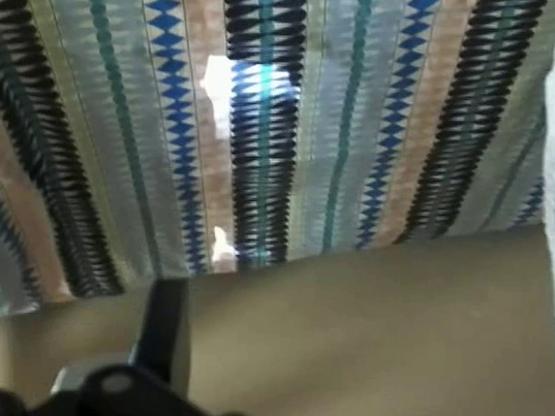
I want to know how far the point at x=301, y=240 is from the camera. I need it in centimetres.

Approx. 136.5 centimetres.

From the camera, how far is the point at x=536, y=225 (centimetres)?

Approx. 158.9 centimetres.

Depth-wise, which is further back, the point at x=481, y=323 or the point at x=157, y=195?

The point at x=481, y=323.

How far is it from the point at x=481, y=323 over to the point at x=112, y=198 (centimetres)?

Approx. 85.6 centimetres.

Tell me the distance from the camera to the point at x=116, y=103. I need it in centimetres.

Approx. 95.9 centimetres.

